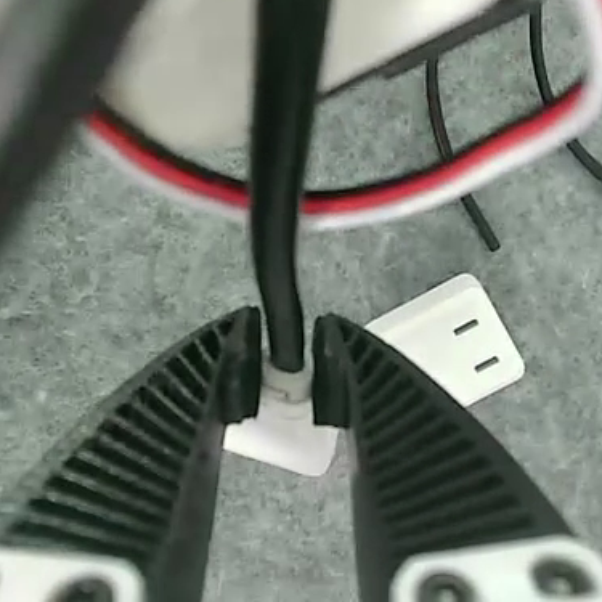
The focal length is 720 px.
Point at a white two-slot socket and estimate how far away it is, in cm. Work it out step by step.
Pixel: (455, 336)
Edges: (419, 296), (476, 402)
Apparent size = sqrt((476 - 419)^2 + (402 - 296)^2) = 120 px
Physical size ≈ 3.6 cm
Distance = focal length * physical size / apparent size = 720 * 3.6 / 120 = 21.6 cm
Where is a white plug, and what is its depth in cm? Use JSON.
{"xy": [275, 442], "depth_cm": 13.2}
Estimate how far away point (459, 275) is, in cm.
22.3
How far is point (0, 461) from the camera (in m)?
0.21
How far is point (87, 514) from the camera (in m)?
0.08
